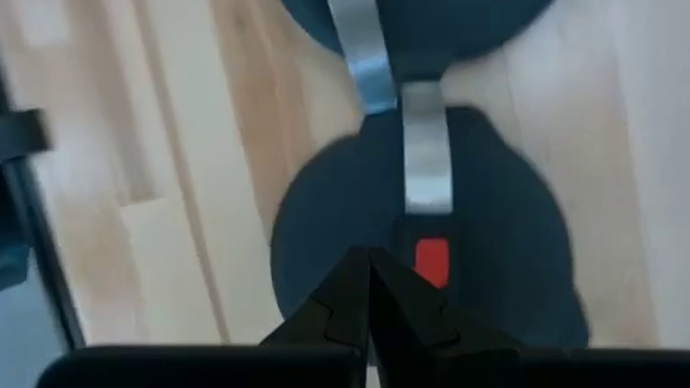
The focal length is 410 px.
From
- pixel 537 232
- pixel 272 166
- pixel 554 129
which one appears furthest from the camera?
pixel 272 166

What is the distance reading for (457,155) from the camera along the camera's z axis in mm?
165

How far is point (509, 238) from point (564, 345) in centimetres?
4.6

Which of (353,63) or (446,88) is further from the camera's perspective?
(446,88)

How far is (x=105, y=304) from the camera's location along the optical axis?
0.250 m

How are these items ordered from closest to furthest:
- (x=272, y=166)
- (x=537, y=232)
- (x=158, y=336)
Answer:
(x=537, y=232)
(x=272, y=166)
(x=158, y=336)

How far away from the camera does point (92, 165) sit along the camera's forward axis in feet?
0.771

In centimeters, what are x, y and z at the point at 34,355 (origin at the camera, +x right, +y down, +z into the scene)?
(-21.2, 11.1, 26.9)

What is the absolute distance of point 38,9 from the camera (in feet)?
0.737

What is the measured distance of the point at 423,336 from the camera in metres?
0.061

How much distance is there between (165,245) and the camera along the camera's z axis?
234 mm

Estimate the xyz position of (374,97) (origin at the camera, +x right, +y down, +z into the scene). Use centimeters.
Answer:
(1.2, -4.1, 17.5)

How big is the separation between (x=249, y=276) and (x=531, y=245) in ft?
0.472

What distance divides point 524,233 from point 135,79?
209 millimetres

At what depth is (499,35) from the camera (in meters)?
0.170

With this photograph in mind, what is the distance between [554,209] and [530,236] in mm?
14

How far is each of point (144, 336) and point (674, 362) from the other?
27.2 cm

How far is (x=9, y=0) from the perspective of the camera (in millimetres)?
227

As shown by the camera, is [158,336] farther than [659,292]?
Yes

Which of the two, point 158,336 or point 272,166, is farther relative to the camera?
point 158,336

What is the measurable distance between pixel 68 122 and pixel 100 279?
3.79 inches

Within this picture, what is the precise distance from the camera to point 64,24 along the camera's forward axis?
0.731 feet

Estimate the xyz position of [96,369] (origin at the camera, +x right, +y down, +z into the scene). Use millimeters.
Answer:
(-21, 15, 34)
